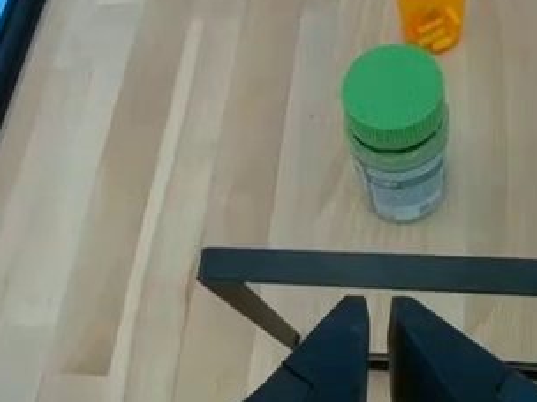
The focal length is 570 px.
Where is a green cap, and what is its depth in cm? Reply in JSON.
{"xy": [394, 78], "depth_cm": 24.4}
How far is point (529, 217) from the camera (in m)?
0.308
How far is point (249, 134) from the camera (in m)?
0.417
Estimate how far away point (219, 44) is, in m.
0.456
